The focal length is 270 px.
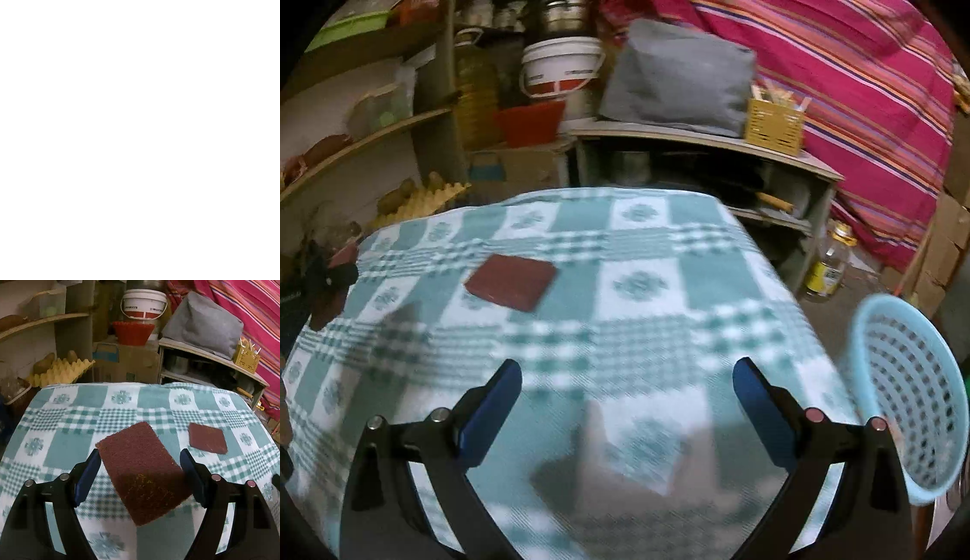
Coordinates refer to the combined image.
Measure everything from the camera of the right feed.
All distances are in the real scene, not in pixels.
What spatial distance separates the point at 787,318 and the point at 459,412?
246 mm

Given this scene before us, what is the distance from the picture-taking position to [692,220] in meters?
0.34

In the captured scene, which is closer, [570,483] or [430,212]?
[570,483]

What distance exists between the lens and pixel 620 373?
17.9 centimetres

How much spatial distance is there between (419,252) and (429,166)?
1.994 feet

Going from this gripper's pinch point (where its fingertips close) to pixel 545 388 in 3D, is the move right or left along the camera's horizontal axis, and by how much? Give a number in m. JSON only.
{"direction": "left", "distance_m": 0.057}

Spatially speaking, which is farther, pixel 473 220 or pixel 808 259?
pixel 808 259

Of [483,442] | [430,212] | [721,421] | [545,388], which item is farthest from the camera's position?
[430,212]

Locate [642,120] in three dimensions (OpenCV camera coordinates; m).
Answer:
(0.052, -0.517, 0.728)

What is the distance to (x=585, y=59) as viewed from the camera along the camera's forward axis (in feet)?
2.14

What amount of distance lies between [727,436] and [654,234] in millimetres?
244

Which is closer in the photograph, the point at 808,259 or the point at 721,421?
the point at 721,421

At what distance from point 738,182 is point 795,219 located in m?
0.21

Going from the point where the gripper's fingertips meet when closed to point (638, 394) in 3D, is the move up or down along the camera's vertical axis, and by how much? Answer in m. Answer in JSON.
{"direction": "down", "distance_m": 0.038}

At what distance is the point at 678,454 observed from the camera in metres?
0.13

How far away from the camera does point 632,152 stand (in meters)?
0.73

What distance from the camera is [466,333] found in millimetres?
202

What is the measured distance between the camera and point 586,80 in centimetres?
70.2

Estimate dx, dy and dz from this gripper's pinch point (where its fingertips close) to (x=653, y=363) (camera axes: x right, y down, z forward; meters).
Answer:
(0.018, 0.021, 0.056)

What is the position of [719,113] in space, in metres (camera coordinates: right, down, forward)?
(0.253, -0.461, 0.581)

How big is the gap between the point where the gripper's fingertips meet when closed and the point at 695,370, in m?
0.07

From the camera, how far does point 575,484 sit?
0.12m

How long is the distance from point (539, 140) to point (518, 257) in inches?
22.35

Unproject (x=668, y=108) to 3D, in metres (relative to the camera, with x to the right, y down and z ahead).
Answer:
(0.123, -0.501, 0.636)

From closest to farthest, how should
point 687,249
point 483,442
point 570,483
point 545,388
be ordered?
point 483,442, point 570,483, point 545,388, point 687,249

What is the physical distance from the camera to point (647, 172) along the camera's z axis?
0.79 m

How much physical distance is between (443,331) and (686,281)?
0.24 metres
